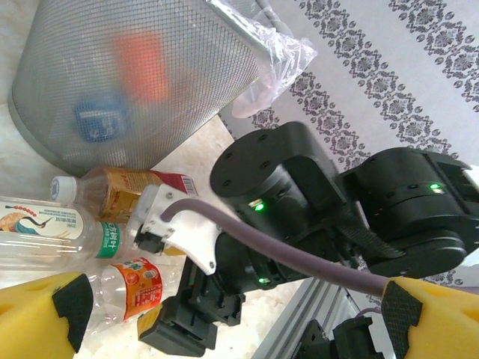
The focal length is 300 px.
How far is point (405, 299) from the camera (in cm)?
8.3
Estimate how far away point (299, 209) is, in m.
0.181
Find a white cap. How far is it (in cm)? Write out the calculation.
Pixel: (62, 187)
Edges: (50, 187), (75, 190)
Size in the image = sqrt((75 - 50)^2 + (190 - 187)^2) = 25 px
Physical size: about 2.7 cm
Distance = focal length * physical size / size in the image = 300 * 2.7 / 25 = 32.4 cm
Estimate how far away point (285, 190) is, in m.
0.171
